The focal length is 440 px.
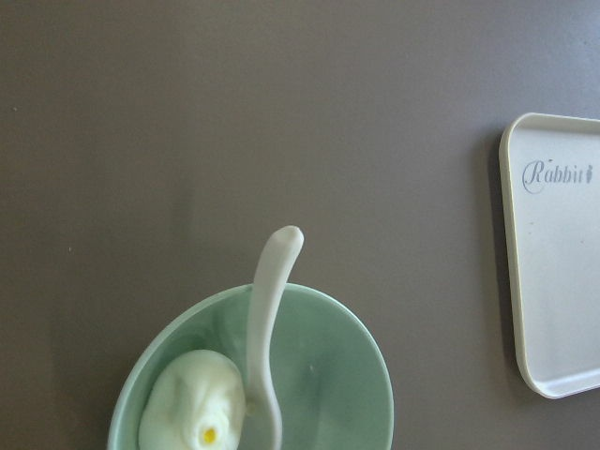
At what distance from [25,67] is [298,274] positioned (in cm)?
18.4

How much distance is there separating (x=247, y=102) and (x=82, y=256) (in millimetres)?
127

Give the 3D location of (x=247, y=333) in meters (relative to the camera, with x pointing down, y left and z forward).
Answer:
(0.054, 0.027, 0.223)

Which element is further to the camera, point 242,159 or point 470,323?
point 470,323

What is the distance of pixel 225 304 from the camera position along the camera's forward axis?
0.199 m

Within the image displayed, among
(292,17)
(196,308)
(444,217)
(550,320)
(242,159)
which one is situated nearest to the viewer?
(196,308)

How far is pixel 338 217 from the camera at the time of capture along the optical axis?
283mm

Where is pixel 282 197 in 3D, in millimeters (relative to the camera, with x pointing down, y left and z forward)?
(-19, 11, 269)

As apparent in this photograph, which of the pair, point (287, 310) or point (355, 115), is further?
point (355, 115)

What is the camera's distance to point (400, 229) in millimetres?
301

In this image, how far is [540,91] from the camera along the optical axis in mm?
367

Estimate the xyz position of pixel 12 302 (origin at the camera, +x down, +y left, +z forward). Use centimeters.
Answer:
(3.6, 13.9, 21.1)

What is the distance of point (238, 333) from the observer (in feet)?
0.730

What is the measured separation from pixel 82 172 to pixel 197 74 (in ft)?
0.282

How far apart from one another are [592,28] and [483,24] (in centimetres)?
13.9

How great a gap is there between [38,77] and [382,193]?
21.2cm

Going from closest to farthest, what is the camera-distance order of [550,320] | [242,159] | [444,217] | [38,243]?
[38,243] → [242,159] → [444,217] → [550,320]

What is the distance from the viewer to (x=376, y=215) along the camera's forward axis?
0.294 metres

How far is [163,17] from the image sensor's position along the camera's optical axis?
25.0cm

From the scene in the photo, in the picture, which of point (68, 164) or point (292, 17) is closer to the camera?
point (68, 164)

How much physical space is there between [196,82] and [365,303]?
0.172 metres

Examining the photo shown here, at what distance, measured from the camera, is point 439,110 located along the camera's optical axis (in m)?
0.323

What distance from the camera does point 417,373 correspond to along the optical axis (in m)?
0.296
